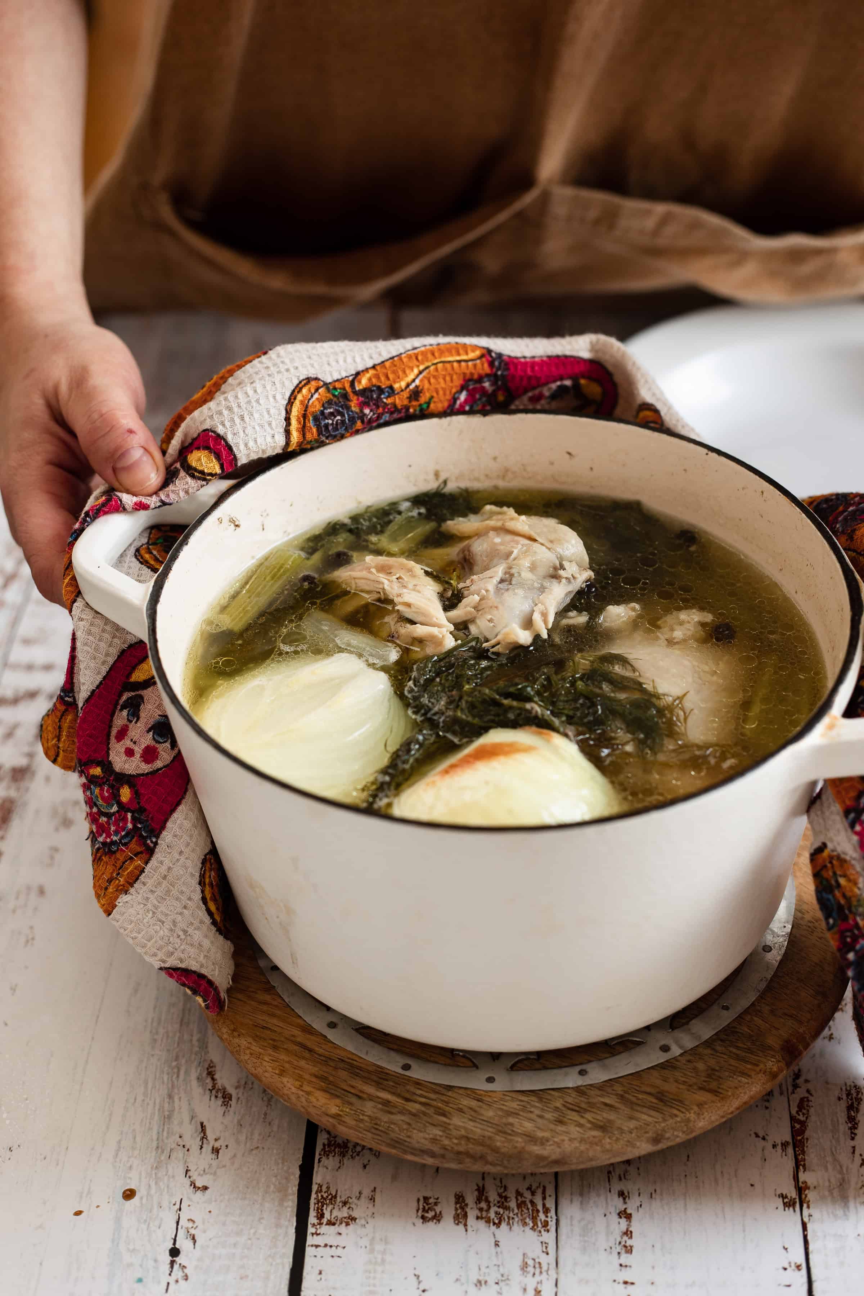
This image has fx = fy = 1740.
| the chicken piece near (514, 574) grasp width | 5.4 centimetres. |
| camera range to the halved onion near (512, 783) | 55.5 centimetres. |
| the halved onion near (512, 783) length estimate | 6.9 centimetres. |
